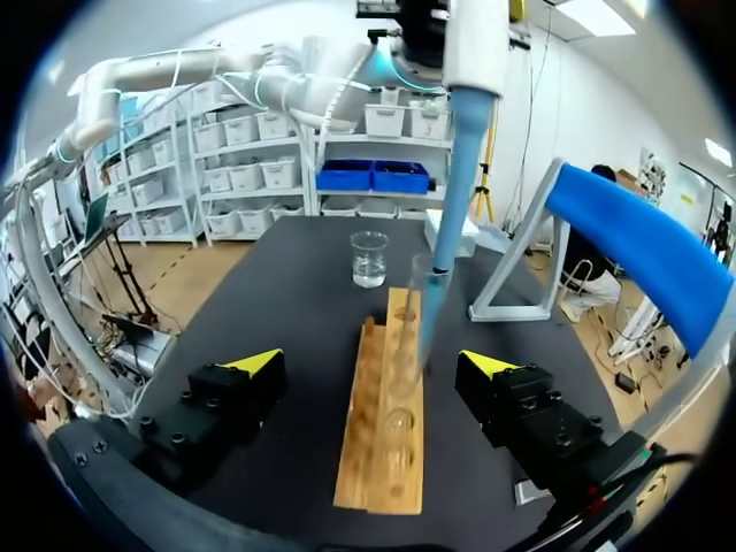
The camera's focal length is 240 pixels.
ok so the surface at <219, 128> and the surface at <229, 358>, which one is further away from the camera in this shot
the surface at <219, 128>
Which of the surface at <518, 132> or the surface at <304, 257> is the shorter distance from the camera?
the surface at <304, 257>
Could you estimate how far the surface at <442, 121> is from the camera?
approximately 4.8 feet
Depth-wise, the surface at <220, 299> or the surface at <400, 215>: which comes first?
the surface at <220, 299>
The surface at <304, 257> and the surface at <442, 121>: distance?
approximately 5.0 feet
